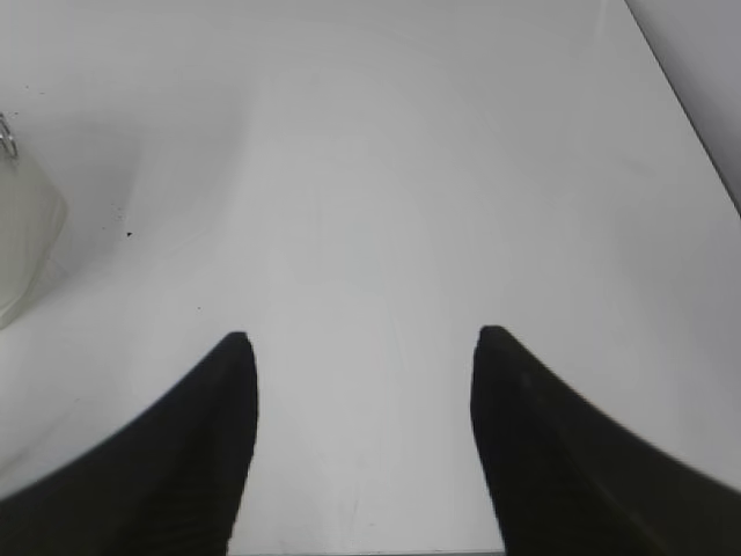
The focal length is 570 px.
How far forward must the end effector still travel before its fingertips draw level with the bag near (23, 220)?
26.0 cm
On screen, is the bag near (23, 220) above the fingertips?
yes
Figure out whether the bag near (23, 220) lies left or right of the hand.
left
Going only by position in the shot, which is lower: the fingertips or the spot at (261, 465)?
the spot at (261, 465)
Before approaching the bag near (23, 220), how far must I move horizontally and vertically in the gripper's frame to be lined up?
left 22.2 cm, then down 6.1 cm
